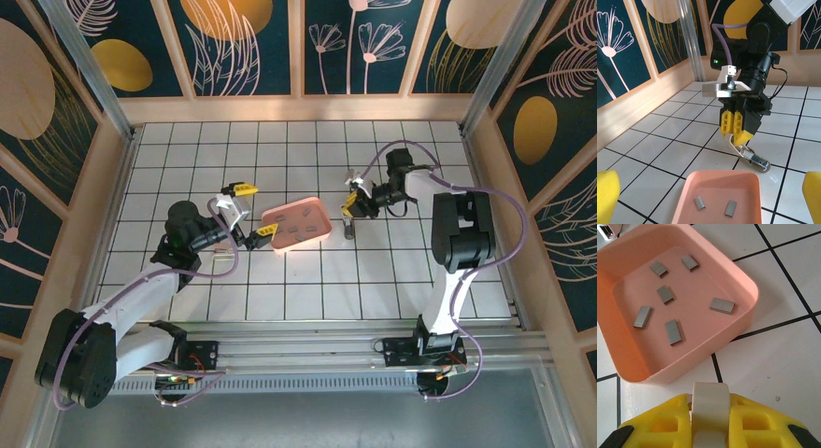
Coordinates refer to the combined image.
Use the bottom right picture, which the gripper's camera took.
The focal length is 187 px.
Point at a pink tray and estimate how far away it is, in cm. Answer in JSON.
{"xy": [695, 358], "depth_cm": 15.6}
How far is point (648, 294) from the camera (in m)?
0.23
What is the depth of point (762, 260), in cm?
21.6
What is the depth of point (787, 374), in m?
0.16
